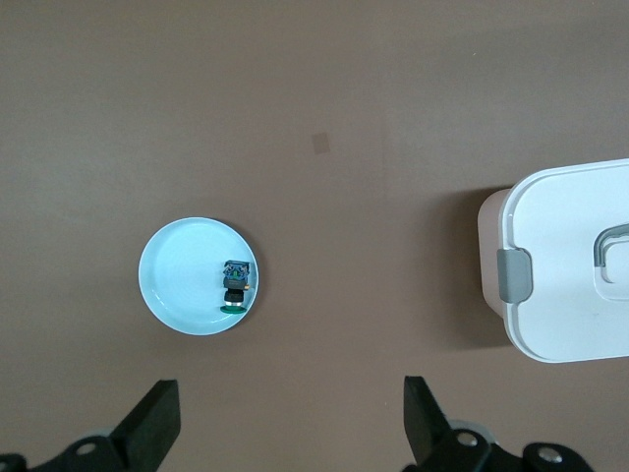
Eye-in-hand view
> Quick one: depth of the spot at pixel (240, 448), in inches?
Roughly 24.9 inches.
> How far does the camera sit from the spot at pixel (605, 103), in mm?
That's 573 millimetres.
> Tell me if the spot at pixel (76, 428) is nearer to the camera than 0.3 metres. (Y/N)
N.
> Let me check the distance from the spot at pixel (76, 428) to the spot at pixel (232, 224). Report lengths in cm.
approx 43.3 centimetres
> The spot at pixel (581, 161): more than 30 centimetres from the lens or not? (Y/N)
Y.
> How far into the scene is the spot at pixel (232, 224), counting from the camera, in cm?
Approximately 59.3 centimetres.
